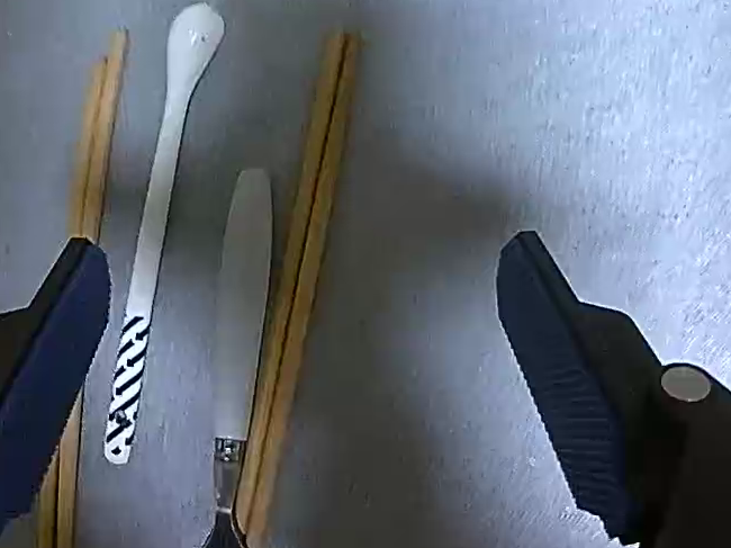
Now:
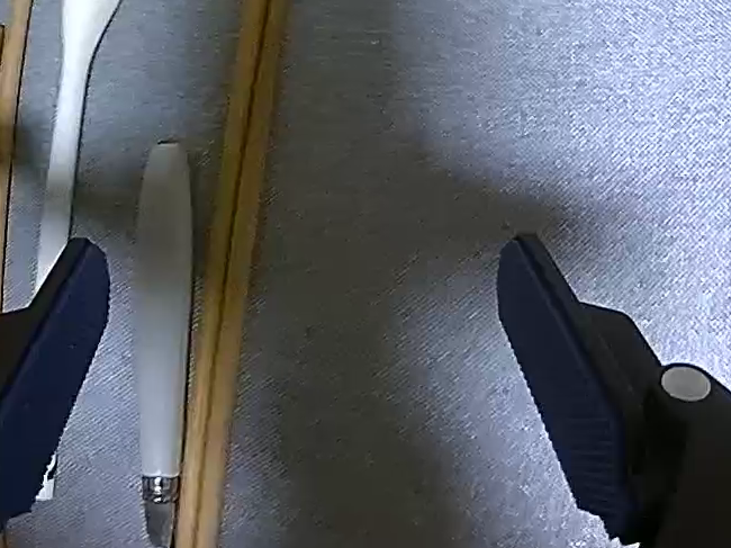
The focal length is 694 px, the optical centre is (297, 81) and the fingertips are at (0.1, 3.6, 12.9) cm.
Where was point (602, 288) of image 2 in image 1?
[597, 299]
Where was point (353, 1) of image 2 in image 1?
[409, 65]
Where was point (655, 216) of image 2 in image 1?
[642, 244]
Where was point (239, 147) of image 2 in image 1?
[313, 176]
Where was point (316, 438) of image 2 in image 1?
[362, 411]
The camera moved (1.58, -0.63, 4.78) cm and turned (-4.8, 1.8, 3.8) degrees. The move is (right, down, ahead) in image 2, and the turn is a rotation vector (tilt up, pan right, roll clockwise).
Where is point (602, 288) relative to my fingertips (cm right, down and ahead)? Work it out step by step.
Same point in image 1: (597, 299)
Lens distortion: large, but it has little effect on this depth
Without the rotation = (597, 299) rotated by (4.8, -1.8, -3.8) degrees = (577, 216)
Parallax in y = 216 - 288 = -72 px
Pixels from centre = 216 - 81 = 135 px
Depth = (focal length * move down - pixels from centre * move ahead) / parallax = (694 * (-0.63) - 135 * 4.78) / (-72) = (-437.22 - 645.3) / (-72) = -1082.52 / (-72) = 15.0 cm
Right of the camera: about 7.3 cm
Down from the camera: about 5.0 cm
Offset = (right, down, depth) - fingertips = (7.3, 5.0, 15.0) - (0.1, 3.6, 12.9) = (7.2, 1.4, 2.1) cm
Between the fingers? no
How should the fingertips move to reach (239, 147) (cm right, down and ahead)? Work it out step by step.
Same point in image 1: (313, 176)
Lens distortion: small
Without the rotation = (313, 176) rotated by (4.8, -1.8, -3.8) degrees = (295, 117)
Parallax in x = 295 - 239 = 56 px
Pixels from centre = 295 - 297 = -2 px
Depth = (focal length * move right - pixels from centre * move ahead) / parallax = (694 * 1.58 - (-2) * 4.78) / 56 = (1096.52 - (-9.56)) / 56 = 1106.08 / 56 = 19.8 cm
Right of the camera = (x - centre x) * depth / focal length = (239 - 297) * 19.8 / 694 = -1.7 cm
Down from the camera = (y - centre y) * depth / focal length = (147 - 81) * 19.8 / 694 = 1.9 cm
Offset = (right, down, depth) - fingertips = (-1.7, 1.9, 19.8) - (0.1, 3.6, 12.9) = (-1.8, -1.7, 6.9) cm
Between the fingers? no
